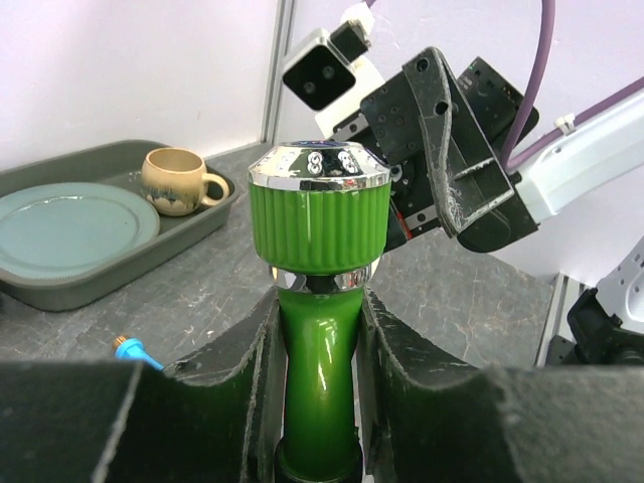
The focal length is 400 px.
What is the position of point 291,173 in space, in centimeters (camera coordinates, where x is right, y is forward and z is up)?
(-0.8, 9.1, 1.6)

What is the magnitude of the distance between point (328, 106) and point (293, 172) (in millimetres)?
226

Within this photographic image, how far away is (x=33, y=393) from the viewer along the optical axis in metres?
0.033

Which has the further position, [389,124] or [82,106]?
[82,106]

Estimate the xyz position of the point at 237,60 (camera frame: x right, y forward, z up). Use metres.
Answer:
(-0.188, 0.819, 0.380)

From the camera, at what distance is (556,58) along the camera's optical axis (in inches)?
24.95

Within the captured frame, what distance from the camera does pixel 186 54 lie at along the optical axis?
71.2cm

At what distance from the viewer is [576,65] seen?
62.4 cm

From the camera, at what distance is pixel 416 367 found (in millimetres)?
74

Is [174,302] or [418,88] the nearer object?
[418,88]

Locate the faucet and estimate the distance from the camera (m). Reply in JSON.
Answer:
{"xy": [319, 332], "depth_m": 0.109}

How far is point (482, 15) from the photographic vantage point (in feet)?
2.175

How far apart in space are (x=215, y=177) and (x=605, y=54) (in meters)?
0.632

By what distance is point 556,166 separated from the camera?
32.1 cm

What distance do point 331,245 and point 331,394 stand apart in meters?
0.044

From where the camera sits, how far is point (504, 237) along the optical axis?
1.122 feet

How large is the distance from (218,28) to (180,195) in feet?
1.198

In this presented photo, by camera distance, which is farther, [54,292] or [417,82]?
[54,292]
